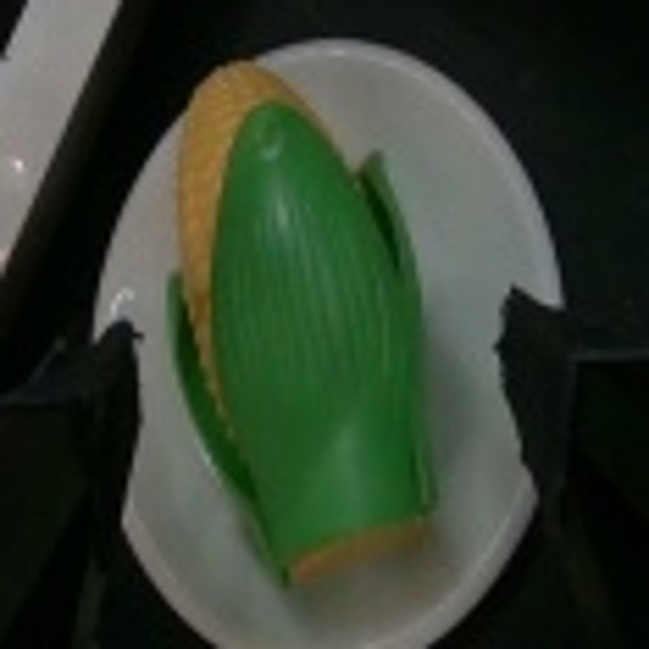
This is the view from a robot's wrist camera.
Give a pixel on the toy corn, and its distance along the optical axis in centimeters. <318, 368>, 14.8 cm
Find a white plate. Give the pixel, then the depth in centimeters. <468, 169>, 18.3 cm
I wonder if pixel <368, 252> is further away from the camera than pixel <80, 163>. nope
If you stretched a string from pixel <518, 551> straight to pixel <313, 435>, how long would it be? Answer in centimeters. ~5.4 cm
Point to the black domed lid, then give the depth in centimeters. I don't see any black domed lid in this image.
